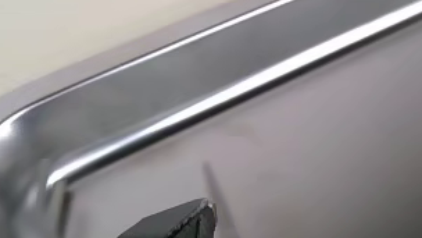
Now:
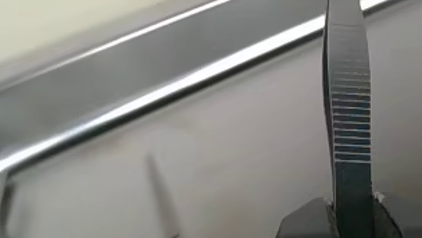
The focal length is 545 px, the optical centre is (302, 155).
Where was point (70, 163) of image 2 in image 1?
[127, 171]
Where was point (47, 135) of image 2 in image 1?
[105, 142]
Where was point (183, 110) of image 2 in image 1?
[240, 116]
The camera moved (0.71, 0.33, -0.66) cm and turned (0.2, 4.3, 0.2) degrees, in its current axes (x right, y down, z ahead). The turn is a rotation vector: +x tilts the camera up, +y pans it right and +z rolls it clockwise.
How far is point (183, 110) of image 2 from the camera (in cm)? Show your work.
Same point in image 1: (240, 116)
Lens distortion: small
Without the rotation = (240, 116) rotated by (-0.2, -4.3, -0.2) degrees = (198, 118)
Shift in x = 198 - 183 = 15 px
Pixels from centre = 198 - 302 = -104 px
Depth = (focal length · move right - pixels from centre · move ahead) / shift = (545 · 0.71 - (-104) · (-0.66)) / 15 = (386.95 - 68.64) / 15 = 318.31 / 15 = 21.2 cm
